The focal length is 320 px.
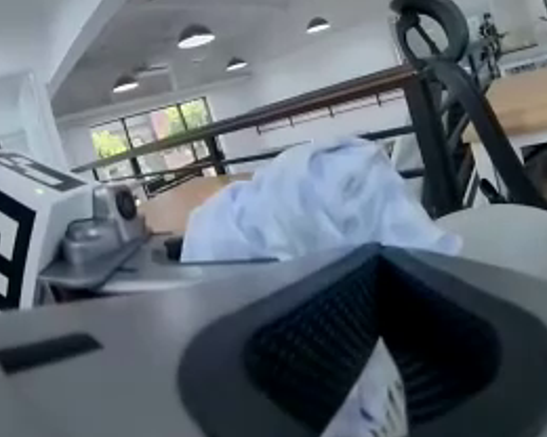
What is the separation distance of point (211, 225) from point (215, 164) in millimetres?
1727

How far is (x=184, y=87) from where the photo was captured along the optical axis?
20.722 feet

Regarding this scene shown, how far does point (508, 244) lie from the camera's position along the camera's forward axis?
0.341m

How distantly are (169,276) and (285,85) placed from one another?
684.7cm

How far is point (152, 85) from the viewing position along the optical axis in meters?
6.153

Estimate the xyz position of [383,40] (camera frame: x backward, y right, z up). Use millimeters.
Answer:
(-4926, 1876, 3170)

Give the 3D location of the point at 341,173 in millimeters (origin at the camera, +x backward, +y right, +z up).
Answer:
(-168, 35, 23)

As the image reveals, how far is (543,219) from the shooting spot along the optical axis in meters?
0.309

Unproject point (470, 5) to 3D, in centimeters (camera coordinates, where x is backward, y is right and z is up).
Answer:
(-382.5, 320.8, 351.4)

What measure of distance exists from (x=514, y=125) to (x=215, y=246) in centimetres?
88.5

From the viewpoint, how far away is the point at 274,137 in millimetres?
7065

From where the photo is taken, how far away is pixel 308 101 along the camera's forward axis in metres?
1.217

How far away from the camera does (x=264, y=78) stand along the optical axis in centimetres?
664.3

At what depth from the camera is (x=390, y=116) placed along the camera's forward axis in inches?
221.08

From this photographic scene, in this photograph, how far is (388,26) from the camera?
4.755 meters
